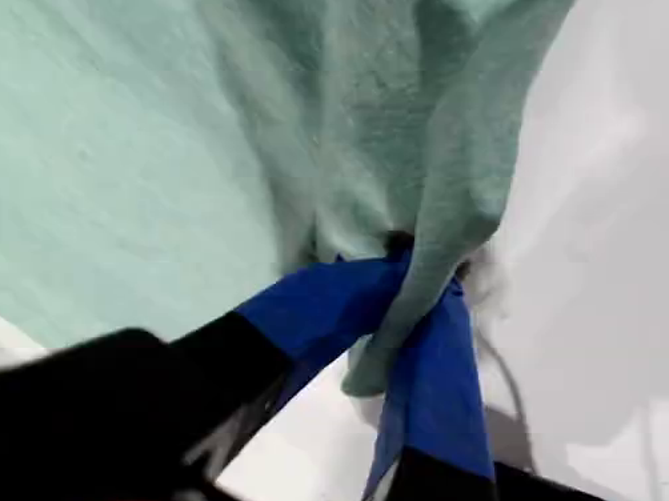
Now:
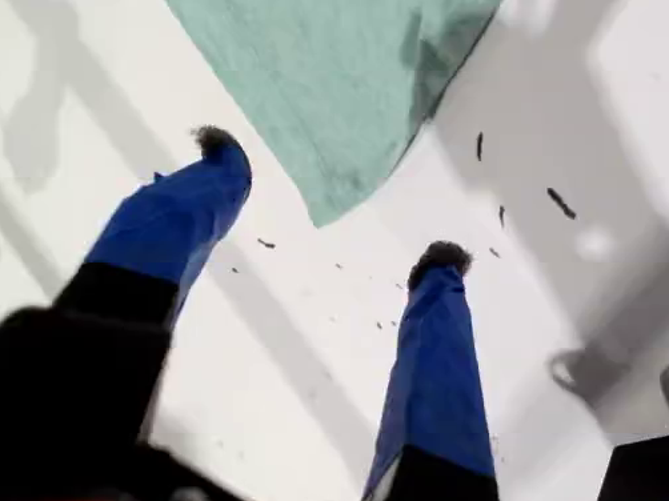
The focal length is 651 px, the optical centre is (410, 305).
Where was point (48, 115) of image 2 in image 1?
out of view
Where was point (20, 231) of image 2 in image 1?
out of view
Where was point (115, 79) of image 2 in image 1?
out of view
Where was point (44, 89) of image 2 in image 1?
out of view
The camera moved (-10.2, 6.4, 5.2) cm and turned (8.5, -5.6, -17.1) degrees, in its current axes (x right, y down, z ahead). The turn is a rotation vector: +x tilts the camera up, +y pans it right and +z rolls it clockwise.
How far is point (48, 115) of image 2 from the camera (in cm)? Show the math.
Same point in image 1: out of view, so can't triangulate
Depth ≈ 37.5 cm
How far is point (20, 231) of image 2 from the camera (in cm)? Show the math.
Same point in image 1: out of view, so can't triangulate
Depth ≈ 42.9 cm
